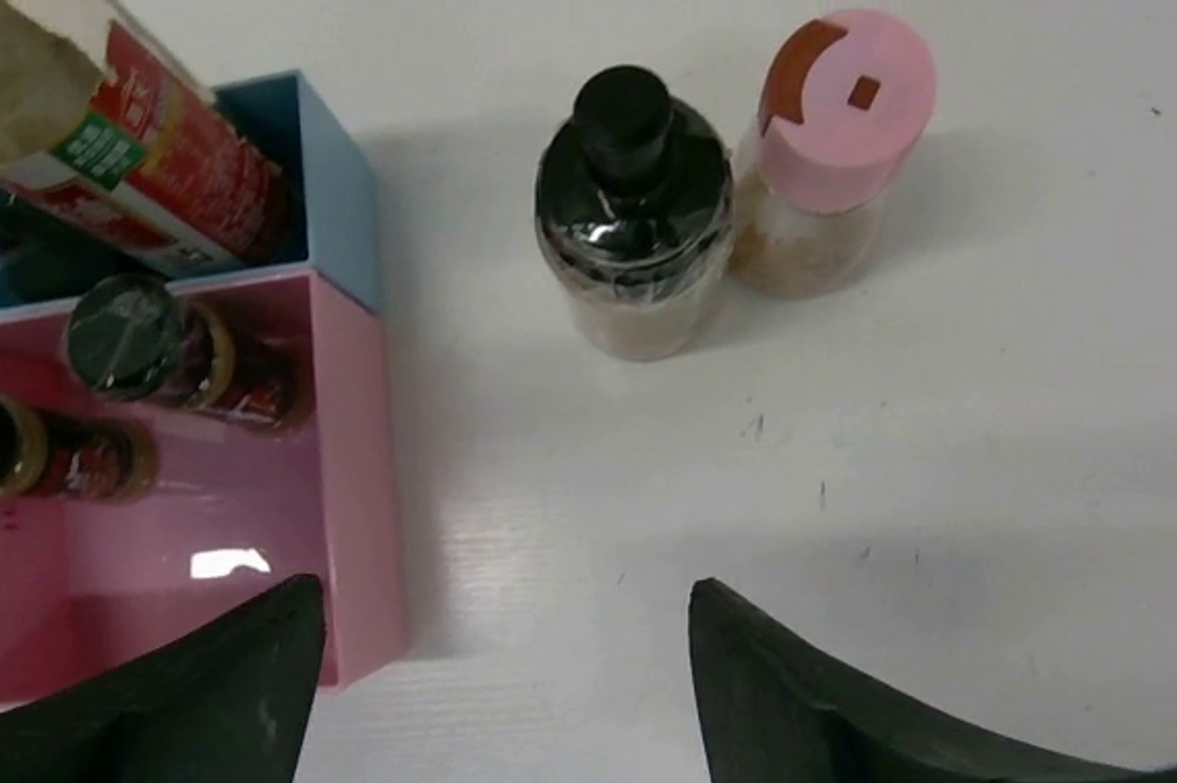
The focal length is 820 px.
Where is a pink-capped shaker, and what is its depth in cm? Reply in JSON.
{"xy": [850, 83], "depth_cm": 22.6}
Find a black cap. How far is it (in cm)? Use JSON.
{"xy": [127, 332], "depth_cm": 25.4}
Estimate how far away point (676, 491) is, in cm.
33.3
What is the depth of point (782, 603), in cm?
32.5
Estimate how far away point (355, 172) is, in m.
0.335
